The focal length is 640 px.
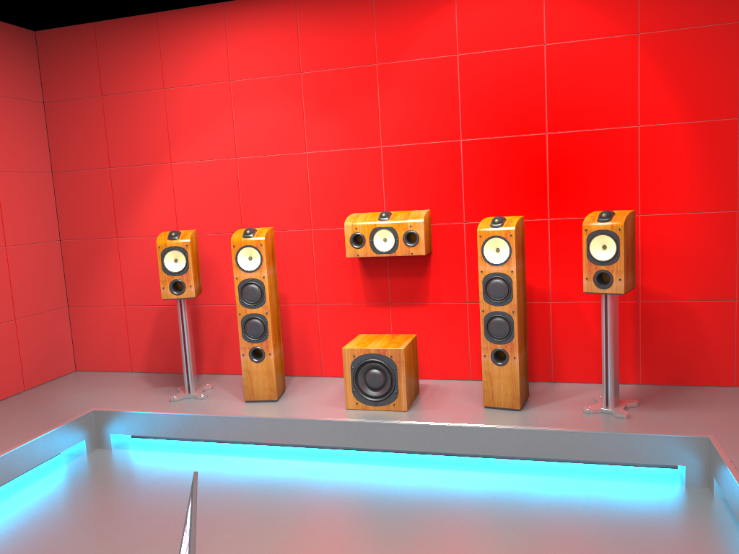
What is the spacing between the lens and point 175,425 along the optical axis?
3.77 m

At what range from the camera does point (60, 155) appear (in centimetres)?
465

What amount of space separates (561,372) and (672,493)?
1.04 metres

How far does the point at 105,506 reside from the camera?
3.17 meters

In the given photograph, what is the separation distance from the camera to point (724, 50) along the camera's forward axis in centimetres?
343

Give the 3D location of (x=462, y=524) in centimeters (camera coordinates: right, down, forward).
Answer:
(41, 109, 280)

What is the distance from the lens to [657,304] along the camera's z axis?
3696 mm

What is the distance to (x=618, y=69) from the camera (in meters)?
3.58

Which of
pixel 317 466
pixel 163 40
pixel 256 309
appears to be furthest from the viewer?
pixel 163 40

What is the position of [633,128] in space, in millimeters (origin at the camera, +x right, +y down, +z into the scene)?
(1488, -838, 3600)

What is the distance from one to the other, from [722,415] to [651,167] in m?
1.38

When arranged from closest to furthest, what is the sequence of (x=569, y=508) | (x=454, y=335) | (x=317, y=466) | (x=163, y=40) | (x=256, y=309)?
(x=569, y=508)
(x=317, y=466)
(x=256, y=309)
(x=454, y=335)
(x=163, y=40)

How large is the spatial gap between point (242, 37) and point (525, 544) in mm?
3396

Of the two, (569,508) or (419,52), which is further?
(419,52)

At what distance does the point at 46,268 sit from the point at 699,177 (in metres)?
4.33

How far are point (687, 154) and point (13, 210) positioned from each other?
427cm

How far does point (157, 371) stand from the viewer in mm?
4686

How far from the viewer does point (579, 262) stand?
3780 millimetres

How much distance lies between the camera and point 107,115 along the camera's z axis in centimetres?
450

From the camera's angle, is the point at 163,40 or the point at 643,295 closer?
the point at 643,295

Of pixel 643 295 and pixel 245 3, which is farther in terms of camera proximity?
pixel 245 3

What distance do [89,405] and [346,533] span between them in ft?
6.79

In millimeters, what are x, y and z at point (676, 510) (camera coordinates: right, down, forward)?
(1353, 1029, 2820)
